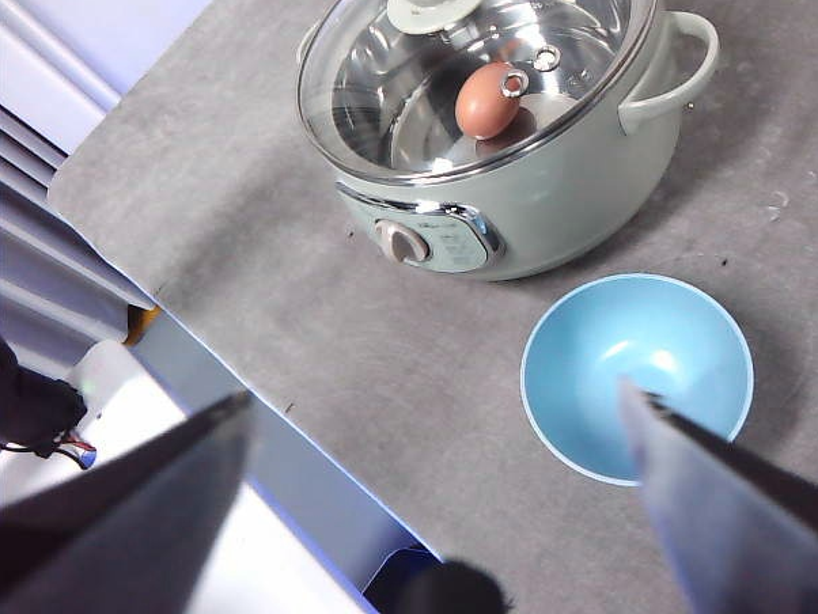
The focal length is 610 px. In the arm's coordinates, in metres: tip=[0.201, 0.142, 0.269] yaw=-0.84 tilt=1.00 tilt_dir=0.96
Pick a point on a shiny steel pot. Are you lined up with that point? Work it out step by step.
Shiny steel pot: pixel (508, 205)
Spot straight below the gripper: (599, 581)
Gap right in the picture ~ -0.011 m
Gap up in the picture ~ 0.182 m
Picture right, in the arm's axes = (cos(yaw), sin(yaw)) = (cos(-0.84), sin(-0.84)) = (0.667, -0.745)
Picture up, in the arm's axes = (-sin(yaw), cos(yaw)) = (0.745, 0.667)
Move = gap right * picture right + gap up * picture up = -0.011 * (0.667, -0.745) + 0.182 * (0.745, 0.667) = (0.128, 0.130) m
Goal = tip + move = (0.201, 0.142) + (0.128, 0.130) = (0.329, 0.272) m
Distance to move = sqrt(0.128**2 + 0.130**2) = 0.182 m
Lined up (within 0.02 m)? 0.182 >= 0.02, so no
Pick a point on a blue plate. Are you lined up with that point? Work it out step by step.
Blue plate: pixel (651, 329)
Spot straight below the gripper: (599, 581)
Gap right in the picture ~ 0.054 m
Gap up in the picture ~ 0.132 m
Picture right, in the arm's axes = (cos(yaw), sin(yaw)) = (cos(-0.84), sin(-0.84)) = (0.667, -0.745)
Picture up, in the arm's axes = (-sin(yaw), cos(yaw)) = (0.745, 0.667)
Move = gap right * picture right + gap up * picture up = 0.054 * (0.667, -0.745) + 0.132 * (0.745, 0.667) = (0.134, 0.048) m
Goal = tip + move = (0.201, 0.142) + (0.134, 0.048) = (0.335, 0.190) m
Distance to move = sqrt(0.134**2 + 0.048**2) = 0.142 m
Lined up (within 0.02 m)? 0.142 >= 0.02, so no
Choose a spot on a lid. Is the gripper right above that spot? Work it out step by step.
Lid: pixel (570, 22)
Spot straight below the gripper: (599, 581)
Gap right in the picture ~ 0.040 m, ignoring height (the point only appears left of the landing spot because of the viewpoint)
Gap up in the picture ~ 0.353 m
Picture right, in the arm's axes = (cos(yaw), sin(yaw)) = (cos(-0.84), sin(-0.84)) = (0.667, -0.745)
Picture up, in the arm's axes = (-sin(yaw), cos(yaw)) = (0.745, 0.667)
Move = gap right * picture right + gap up * picture up = 0.040 * (0.667, -0.745) + 0.353 * (0.745, 0.667) = (0.290, 0.206) m
Goal = tip + move = (0.201, 0.142) + (0.290, 0.206) = (0.491, 0.348) m
Distance to move = sqrt(0.290**2 + 0.206**2) = 0.356 m
Lined up (within 0.02 m)? 0.356 >= 0.02, so no
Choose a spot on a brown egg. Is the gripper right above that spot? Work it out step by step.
Brown egg: pixel (484, 112)
Spot straight below the gripper: (599, 581)
Gap right in the picture ~ -0.028 m
Gap up in the picture ~ 0.290 m
Picture right, in the arm's axes = (cos(yaw), sin(yaw)) = (cos(-0.84), sin(-0.84)) = (0.667, -0.745)
Picture up, in the arm's axes = (-sin(yaw), cos(yaw)) = (0.745, 0.667)
Move = gap right * picture right + gap up * picture up = -0.028 * (0.667, -0.745) + 0.290 * (0.745, 0.667) = (0.197, 0.214) m
Goal = tip + move = (0.201, 0.142) + (0.197, 0.214) = (0.398, 0.356) m
Distance to move = sqrt(0.197**2 + 0.214**2) = 0.291 m
Lined up (within 0.02 m)? 0.291 >= 0.02, so no
